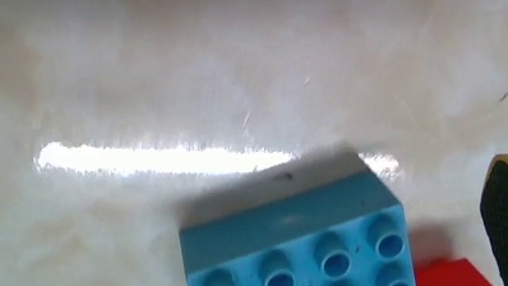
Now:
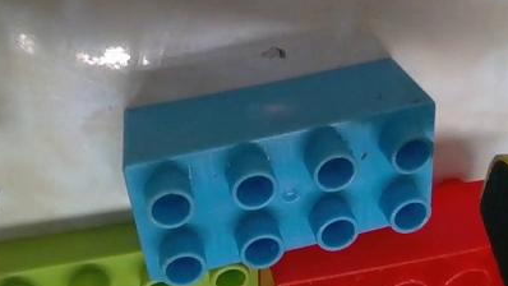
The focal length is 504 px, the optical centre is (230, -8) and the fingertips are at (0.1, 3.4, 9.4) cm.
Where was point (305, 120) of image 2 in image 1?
[312, 226]
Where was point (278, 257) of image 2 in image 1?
out of view
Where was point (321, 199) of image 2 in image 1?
out of view
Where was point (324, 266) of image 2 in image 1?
out of view
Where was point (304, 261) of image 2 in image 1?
out of view
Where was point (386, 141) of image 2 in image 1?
[371, 237]
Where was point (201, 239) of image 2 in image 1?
out of view
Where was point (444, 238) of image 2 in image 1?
out of view
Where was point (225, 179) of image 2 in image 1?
[258, 278]
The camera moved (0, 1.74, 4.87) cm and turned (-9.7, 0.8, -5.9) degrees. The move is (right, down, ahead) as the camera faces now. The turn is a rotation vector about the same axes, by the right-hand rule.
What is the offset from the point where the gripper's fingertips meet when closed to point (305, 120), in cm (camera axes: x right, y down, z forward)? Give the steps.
In image 1: (312, 226)
Lens distortion: small
Without the rotation = (312, 226) rotated by (9.7, -0.8, 5.9) degrees = (281, 135)
Parallax in x = 281 - 305 = -24 px
Pixels from centre = 281 - 230 = 51 px
Depth = (focal length * move right - pixels from centre * move ahead) / parallax = (504 * 0 - 51 * 4.87) / (-24) = (0 - 248.37) / (-24) = -248.37 / (-24) = 10.3 cm
Right of the camera = (x - centre x) * depth / focal length = (305 - 230) * 10.3 / 504 = 1.5 cm
Down from the camera = (y - centre y) * depth / focal length = (120 - (-8)) * 10.3 / 504 = 2.6 cm
Offset = (right, down, depth) - fingertips = (1.5, 2.6, 10.3) - (0.1, 3.4, 9.4) = (1.4, -0.8, 0.9) cm
Between the fingers? maybe
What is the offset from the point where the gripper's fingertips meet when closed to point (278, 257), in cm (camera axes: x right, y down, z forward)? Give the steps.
In image 1: out of view, so can't triangulate
Depth: about 10.2 cm
Right of the camera = (x - centre x) * depth / focal length = (278 - 230) * 10.2 / 504 = 1.0 cm
Down from the camera = (y - centre y) * depth / focal length = (257 - (-8)) * 10.2 / 504 = 5.4 cm
Offset = (right, down, depth) - fingertips = (1.0, 5.4, 10.2) - (0.1, 3.4, 9.4) = (0.9, 2.0, 0.8) cm
Between the fingers? no
